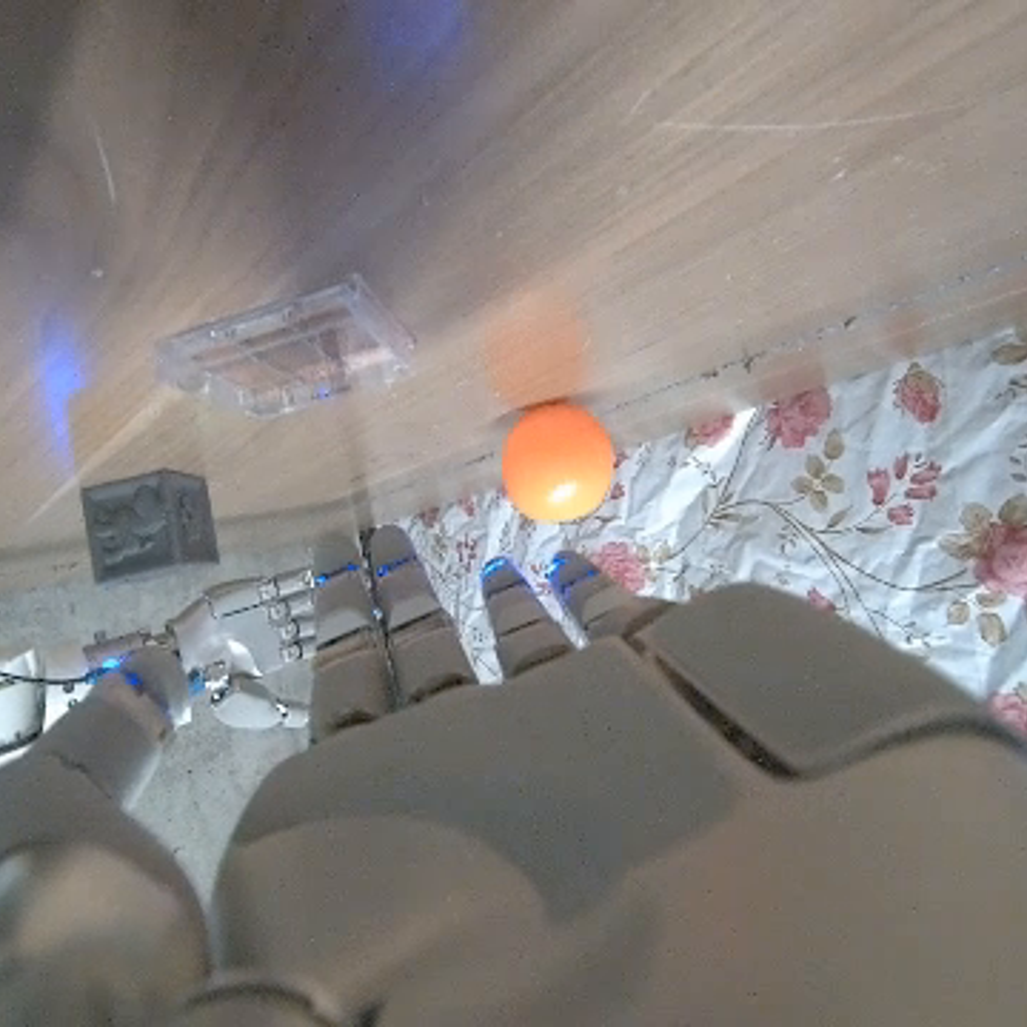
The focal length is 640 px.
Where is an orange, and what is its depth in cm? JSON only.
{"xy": [557, 452], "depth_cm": 40.4}
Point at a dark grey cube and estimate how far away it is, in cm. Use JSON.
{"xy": [149, 529], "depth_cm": 37.4}
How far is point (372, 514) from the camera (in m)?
0.928
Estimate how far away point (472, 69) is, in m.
0.117
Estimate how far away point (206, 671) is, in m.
0.574
